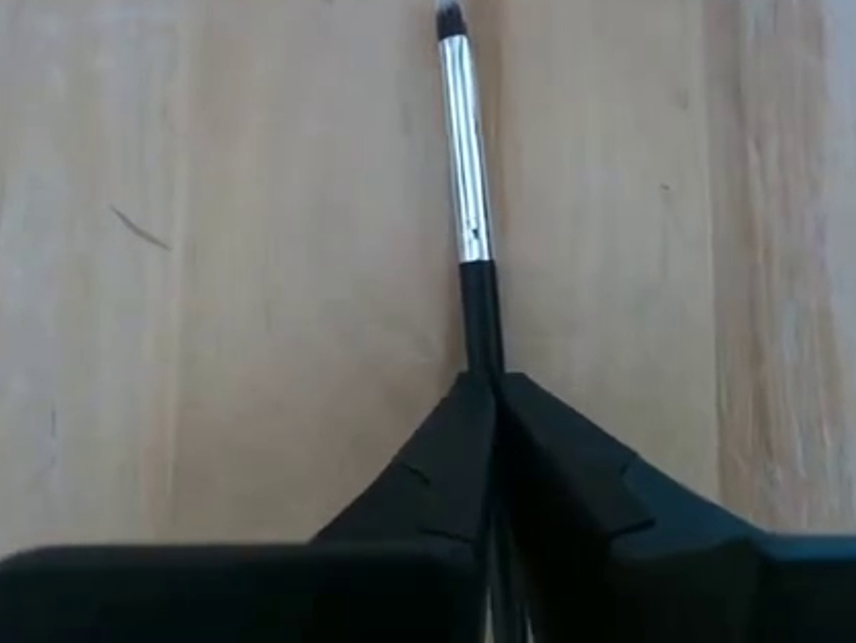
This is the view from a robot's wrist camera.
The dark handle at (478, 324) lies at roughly 10 centimetres from the camera.
